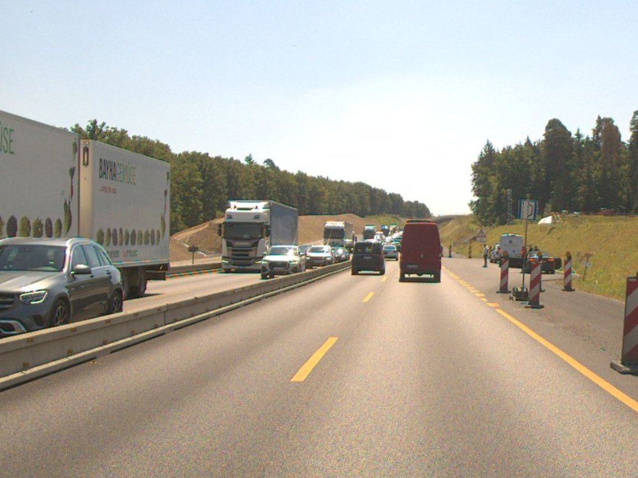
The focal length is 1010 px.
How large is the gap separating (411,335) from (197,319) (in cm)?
495

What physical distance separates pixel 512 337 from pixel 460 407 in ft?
26.8

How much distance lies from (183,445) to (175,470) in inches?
35.0

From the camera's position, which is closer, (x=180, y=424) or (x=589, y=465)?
(x=589, y=465)

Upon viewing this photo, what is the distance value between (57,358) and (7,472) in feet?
18.7

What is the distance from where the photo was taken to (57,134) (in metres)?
23.7

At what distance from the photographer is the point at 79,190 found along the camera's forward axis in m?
25.2

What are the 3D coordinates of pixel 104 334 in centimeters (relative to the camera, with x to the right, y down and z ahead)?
(-303, 130, 1486)

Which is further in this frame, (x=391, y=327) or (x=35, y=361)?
(x=391, y=327)

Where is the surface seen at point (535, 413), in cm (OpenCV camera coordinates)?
(208, 161, 957)

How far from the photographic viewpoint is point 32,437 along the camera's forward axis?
336 inches

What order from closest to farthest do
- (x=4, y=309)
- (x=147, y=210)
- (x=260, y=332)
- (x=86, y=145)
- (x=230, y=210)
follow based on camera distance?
1. (x=4, y=309)
2. (x=260, y=332)
3. (x=86, y=145)
4. (x=147, y=210)
5. (x=230, y=210)

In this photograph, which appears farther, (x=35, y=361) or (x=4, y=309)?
(x=4, y=309)

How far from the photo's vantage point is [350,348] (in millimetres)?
15872

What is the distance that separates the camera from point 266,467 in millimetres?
7302

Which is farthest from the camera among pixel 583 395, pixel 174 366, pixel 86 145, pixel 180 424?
pixel 86 145

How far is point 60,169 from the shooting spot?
2402 cm

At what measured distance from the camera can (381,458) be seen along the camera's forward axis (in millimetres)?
7542

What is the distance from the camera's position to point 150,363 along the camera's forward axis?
13.9m

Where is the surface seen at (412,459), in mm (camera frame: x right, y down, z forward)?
(696, 1573, 7514)

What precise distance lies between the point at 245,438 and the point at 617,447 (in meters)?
3.03

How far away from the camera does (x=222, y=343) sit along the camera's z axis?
1681cm

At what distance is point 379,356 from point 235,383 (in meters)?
3.50
